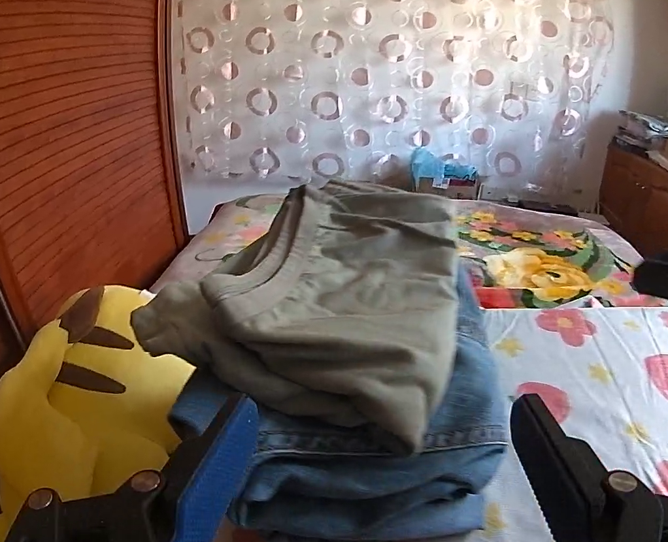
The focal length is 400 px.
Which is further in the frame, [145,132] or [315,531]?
[145,132]

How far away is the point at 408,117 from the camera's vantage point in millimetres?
1811

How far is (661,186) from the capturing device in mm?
1396

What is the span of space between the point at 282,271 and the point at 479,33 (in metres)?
1.885

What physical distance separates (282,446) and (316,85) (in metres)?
1.850

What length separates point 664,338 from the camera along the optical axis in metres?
0.317

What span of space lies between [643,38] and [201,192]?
8.344 feet

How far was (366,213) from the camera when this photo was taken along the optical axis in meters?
0.300

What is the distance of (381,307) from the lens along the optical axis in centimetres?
21.8

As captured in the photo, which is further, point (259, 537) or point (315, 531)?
point (259, 537)

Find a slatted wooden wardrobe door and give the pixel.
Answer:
(34,121)

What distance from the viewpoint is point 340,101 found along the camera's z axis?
1777 mm

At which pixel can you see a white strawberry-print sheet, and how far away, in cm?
(621,383), 27.3 cm

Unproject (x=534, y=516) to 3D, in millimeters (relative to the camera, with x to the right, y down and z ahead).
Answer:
(118, 148, 188)

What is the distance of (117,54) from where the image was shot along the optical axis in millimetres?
671

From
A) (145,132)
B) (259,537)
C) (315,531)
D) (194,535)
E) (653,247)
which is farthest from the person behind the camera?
(653,247)

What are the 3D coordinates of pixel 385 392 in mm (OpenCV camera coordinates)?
(20, 49, 157)

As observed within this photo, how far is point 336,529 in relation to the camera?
15.3cm

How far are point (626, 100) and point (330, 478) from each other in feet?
7.819

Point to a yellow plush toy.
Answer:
(60, 401)
